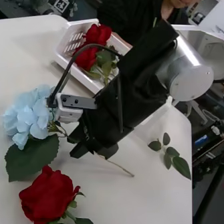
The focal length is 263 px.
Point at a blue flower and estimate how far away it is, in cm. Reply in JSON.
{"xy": [29, 117], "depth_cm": 42.8}
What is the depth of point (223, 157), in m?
1.035
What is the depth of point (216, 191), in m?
1.199
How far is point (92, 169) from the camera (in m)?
0.530
